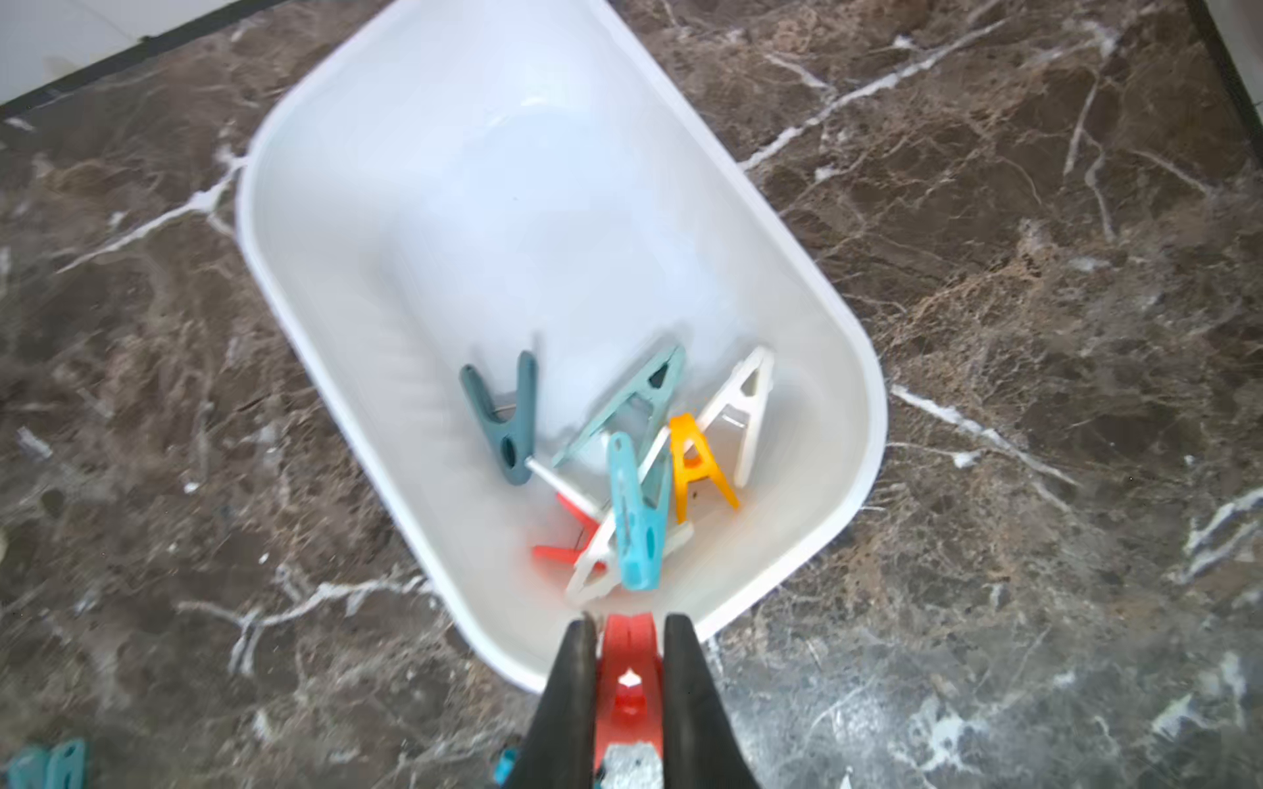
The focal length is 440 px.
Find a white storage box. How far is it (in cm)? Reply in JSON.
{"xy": [493, 195], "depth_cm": 23.0}
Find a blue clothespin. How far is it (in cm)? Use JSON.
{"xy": [638, 519], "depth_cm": 17.0}
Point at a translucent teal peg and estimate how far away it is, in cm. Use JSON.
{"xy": [655, 379], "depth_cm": 20.7}
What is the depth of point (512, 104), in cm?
22.5
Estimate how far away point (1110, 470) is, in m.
0.193
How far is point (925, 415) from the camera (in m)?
0.202
